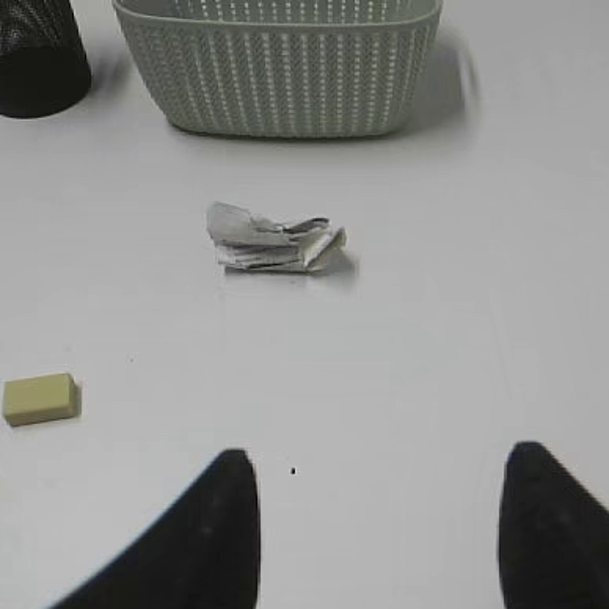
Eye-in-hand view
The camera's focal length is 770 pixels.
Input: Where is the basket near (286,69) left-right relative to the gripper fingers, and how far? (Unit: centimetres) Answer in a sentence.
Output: Relative to the jaws, the side-to-side position of the basket near (286,69) is 5.2 cm to the left.
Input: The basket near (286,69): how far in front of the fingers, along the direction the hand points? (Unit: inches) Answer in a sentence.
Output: The fingertips would come level with the basket near (286,69) after a forward move of 15.4 in.
